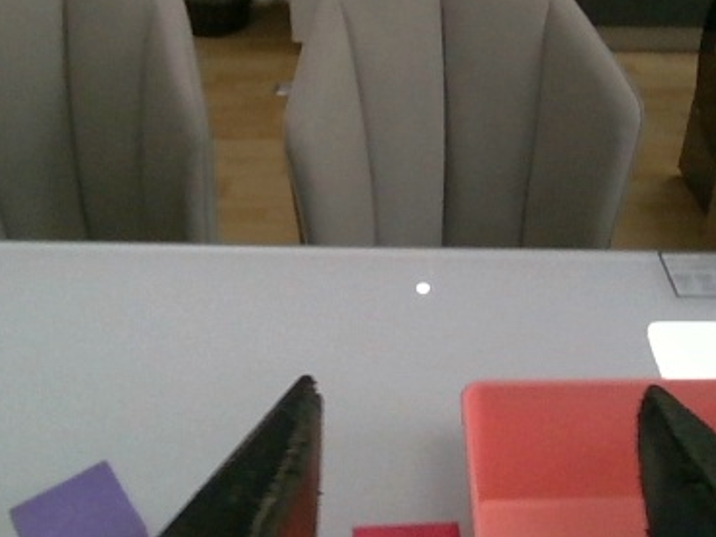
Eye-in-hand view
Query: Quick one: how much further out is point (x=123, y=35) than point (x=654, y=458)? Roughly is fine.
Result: 91 cm
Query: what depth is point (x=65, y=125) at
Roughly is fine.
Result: 108 cm
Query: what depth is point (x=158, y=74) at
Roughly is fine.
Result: 98 cm
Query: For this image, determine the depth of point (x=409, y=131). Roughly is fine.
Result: 98 cm
